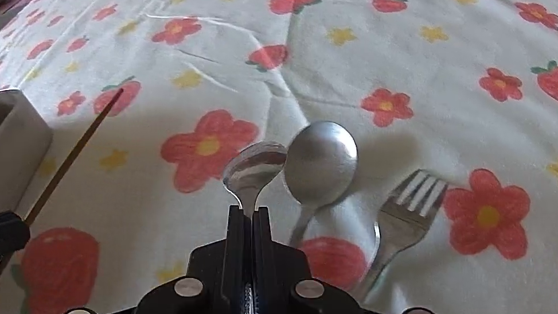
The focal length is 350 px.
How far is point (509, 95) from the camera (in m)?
0.20
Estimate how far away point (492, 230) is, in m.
0.15
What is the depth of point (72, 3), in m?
0.58
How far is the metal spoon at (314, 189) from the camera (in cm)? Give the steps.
Real span ≈ 6.2 cm
Edges: (305, 230), (331, 121)
Span in the image = √((331 − 305)² + (230 − 121)²) = 112 px
Depth = focal length × real span ÷ span in the image = 350 × 6.2 ÷ 112 = 19.4 cm
